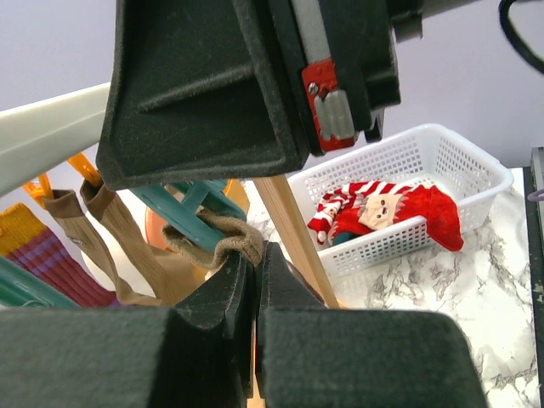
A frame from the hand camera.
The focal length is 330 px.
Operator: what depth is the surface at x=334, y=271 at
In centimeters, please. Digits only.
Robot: 57.7
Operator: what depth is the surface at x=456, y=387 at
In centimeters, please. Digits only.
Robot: 3.0
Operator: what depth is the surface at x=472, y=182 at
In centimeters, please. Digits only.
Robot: 59.3
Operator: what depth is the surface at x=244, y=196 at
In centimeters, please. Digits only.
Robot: 68.2
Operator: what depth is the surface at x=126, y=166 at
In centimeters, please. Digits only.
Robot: 11.3
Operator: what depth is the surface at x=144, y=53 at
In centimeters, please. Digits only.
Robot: 9.1
